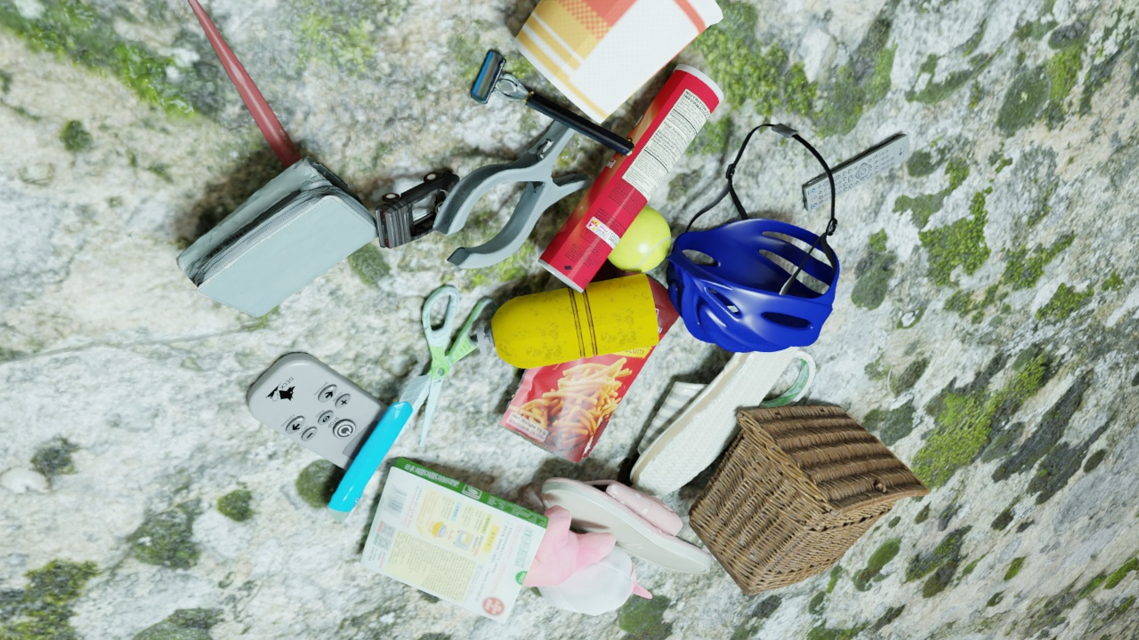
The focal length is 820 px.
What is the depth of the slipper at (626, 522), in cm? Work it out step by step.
Edge pixels: (548, 479), (713, 563)
Real size across the view ≈ 22.0 cm
Apparent size = sqrt((713 - 548)^2 + (563 - 479)^2) = 185 px
Distance = focal length * real size / apparent size = 820 * 22.0 / 185 = 97.5 cm
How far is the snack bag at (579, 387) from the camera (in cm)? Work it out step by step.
Edge pixels: (651, 278), (540, 447)
Real size across the view ≈ 21.2 cm
Apparent size = sqrt((651 - 540)^2 + (447 - 278)^2) = 202 px
Distance = focal length * real size / apparent size = 820 * 21.2 / 202 = 86.1 cm
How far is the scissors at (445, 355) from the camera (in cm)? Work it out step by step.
Edge pixels: (459, 292), (420, 446)
Real size across the view ≈ 15.4 cm
Apparent size = sqrt((459 - 420)^2 + (446 - 292)^2) = 159 px
Distance = focal length * real size / apparent size = 820 * 15.4 / 159 = 79.4 cm
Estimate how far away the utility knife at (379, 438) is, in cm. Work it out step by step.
Edge pixels: (424, 375), (332, 516)
Real size across the view ≈ 16.1 cm
Apparent size = sqrt((424 - 332)^2 + (516 - 375)^2) = 168 px
Distance = focal length * real size / apparent size = 820 * 16.1 / 168 = 78.6 cm
